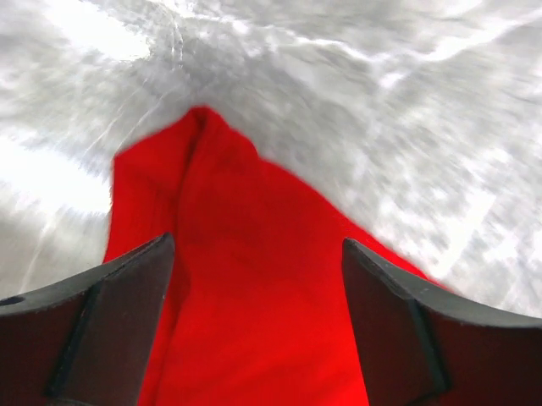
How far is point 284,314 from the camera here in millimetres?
243

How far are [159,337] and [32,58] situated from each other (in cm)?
17.7

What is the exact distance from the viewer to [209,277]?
8.54 inches

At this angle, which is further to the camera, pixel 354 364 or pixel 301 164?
pixel 354 364

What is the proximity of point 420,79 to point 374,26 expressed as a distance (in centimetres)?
4.8

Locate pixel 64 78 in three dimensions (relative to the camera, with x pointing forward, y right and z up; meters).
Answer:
(0.159, -0.100, 0.062)

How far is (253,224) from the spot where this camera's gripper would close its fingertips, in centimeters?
6.5

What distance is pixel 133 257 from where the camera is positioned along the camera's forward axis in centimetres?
11.2

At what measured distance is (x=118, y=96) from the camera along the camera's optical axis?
16.9cm

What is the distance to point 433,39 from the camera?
0.21 m

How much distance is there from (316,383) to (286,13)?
276mm

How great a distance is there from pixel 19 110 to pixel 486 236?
344 millimetres

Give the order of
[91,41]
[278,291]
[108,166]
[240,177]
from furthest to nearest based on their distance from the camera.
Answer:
[278,291]
[240,177]
[108,166]
[91,41]

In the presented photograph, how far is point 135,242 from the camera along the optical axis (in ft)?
0.65

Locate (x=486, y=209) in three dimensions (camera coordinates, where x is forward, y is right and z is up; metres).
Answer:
(0.275, 0.181, -0.003)

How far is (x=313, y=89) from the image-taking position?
0.20m

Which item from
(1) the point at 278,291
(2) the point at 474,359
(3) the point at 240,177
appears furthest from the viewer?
(1) the point at 278,291

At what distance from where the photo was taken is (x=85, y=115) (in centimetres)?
16.7

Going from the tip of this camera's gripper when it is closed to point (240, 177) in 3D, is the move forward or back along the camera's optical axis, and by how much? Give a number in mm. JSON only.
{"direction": "forward", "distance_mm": 52}

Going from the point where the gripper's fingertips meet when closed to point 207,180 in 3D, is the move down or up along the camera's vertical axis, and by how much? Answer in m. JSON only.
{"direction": "up", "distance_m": 0.032}

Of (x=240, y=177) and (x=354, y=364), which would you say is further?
(x=354, y=364)

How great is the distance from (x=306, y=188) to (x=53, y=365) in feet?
0.56

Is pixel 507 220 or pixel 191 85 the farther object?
pixel 507 220

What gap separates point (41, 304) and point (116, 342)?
0.03m

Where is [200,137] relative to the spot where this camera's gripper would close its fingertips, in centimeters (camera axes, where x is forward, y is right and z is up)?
(3.8, -3.3, 5.6)

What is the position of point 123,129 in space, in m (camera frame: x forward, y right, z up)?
(0.175, -0.078, 0.040)

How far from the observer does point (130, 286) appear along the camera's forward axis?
0.10 m
